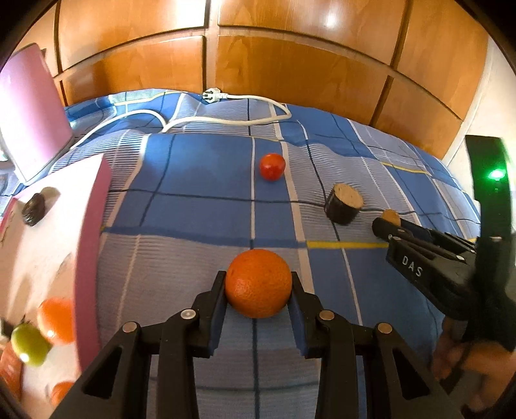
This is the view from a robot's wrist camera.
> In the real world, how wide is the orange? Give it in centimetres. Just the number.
3.5
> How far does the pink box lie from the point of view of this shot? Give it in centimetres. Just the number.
11.1
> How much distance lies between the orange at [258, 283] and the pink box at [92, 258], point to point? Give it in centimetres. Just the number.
12.7
